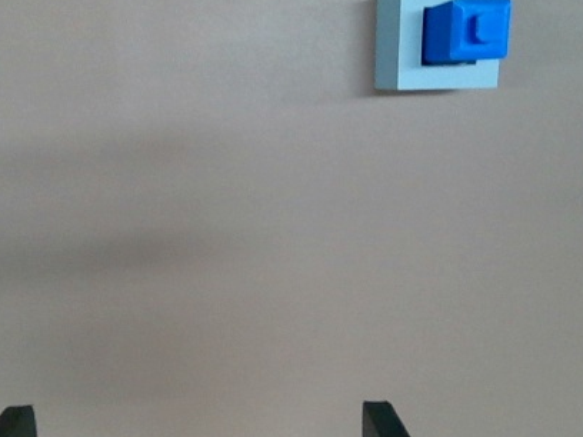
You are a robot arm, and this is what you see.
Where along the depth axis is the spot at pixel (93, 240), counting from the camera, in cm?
57.2 centimetres.
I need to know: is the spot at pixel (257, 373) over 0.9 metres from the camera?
no
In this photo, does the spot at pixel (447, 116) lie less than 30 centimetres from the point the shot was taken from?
no
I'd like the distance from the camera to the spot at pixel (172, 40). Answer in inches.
I'd say 21.2 inches.
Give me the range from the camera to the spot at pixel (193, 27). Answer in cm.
53.7 centimetres.
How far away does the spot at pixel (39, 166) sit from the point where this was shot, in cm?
The spot at pixel (39, 166) sits about 54.9 centimetres away.
